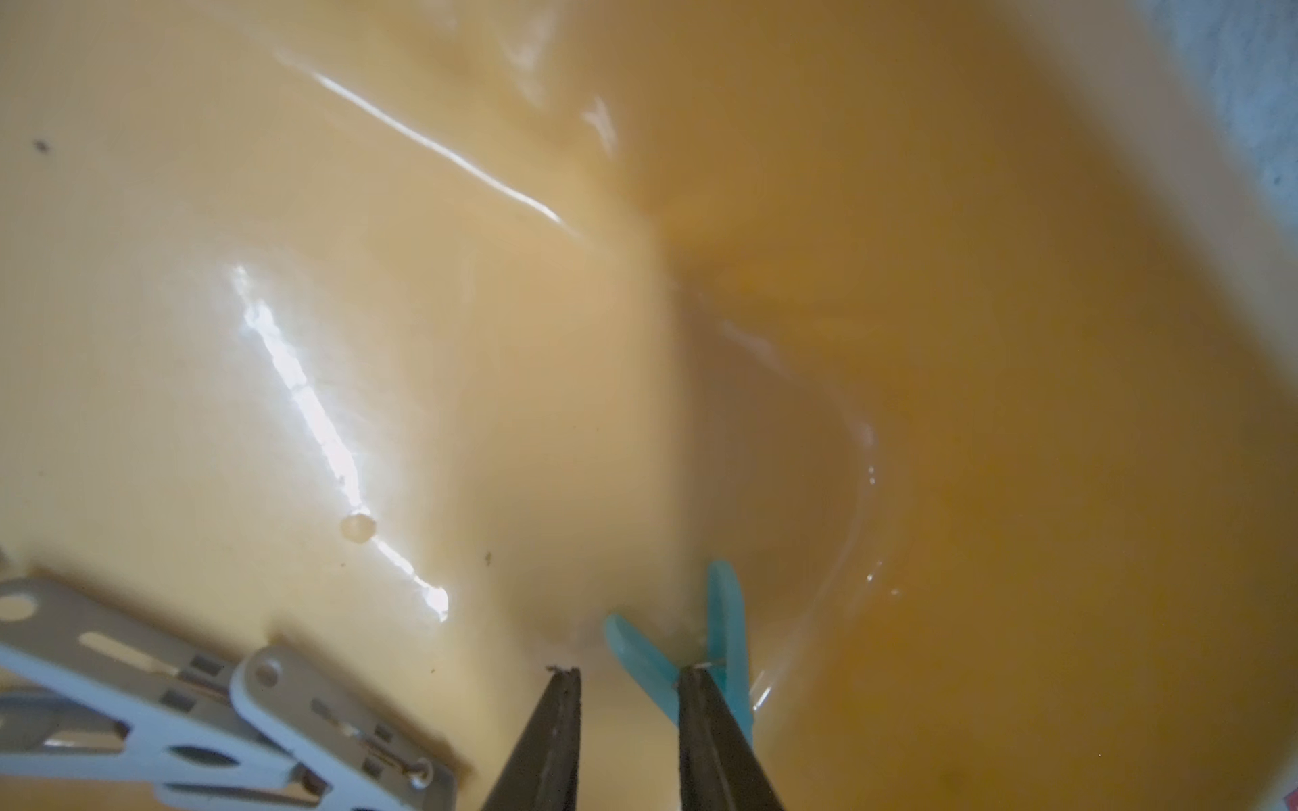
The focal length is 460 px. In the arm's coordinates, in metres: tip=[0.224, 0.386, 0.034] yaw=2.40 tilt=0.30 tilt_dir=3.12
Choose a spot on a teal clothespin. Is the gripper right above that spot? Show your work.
Teal clothespin: pixel (724, 631)
Spot straight below the gripper: (624, 651)
Offset right in the image ≈ 0.024 m
Offset up in the image ≈ 0.002 m
Image right, in the arm's axes = (cos(yaw), sin(yaw)) = (cos(2.40), sin(2.40)) = (-0.737, 0.675)
Image up, in the arm's axes = (-sin(yaw), cos(yaw)) = (-0.675, -0.737)
Move = offset right × image right + offset up × image up = 0.024 × (-0.737, 0.675) + 0.002 × (-0.675, -0.737) = (-0.019, 0.015) m
Goal = tip + move = (0.224, 0.386) + (-0.019, 0.015) = (0.205, 0.401) m
Distance to move = √((-0.019)² + 0.015²) = 0.024 m
Lined up (within 0.02 m)? 0.024 ≥ 0.02, so no
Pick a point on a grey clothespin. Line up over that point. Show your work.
Grey clothespin: pixel (211, 729)
Spot straight below the gripper: (624, 651)
Offset right in the image ≈ -0.078 m
Offset up in the image ≈ 0.002 m
Image right, in the arm's axes = (cos(yaw), sin(yaw)) = (cos(2.40), sin(2.40)) = (-0.737, 0.675)
Image up, in the arm's axes = (-sin(yaw), cos(yaw)) = (-0.675, -0.737)
Move = offset right × image right + offset up × image up = -0.078 × (-0.737, 0.675) + 0.002 × (-0.675, -0.737) = (0.056, -0.054) m
Goal = tip + move = (0.224, 0.386) + (0.056, -0.054) = (0.280, 0.332) m
Distance to move = √(0.056² + (-0.054)²) = 0.078 m
Already lined up (within 0.02 m)? 0.078 ≥ 0.02, so no
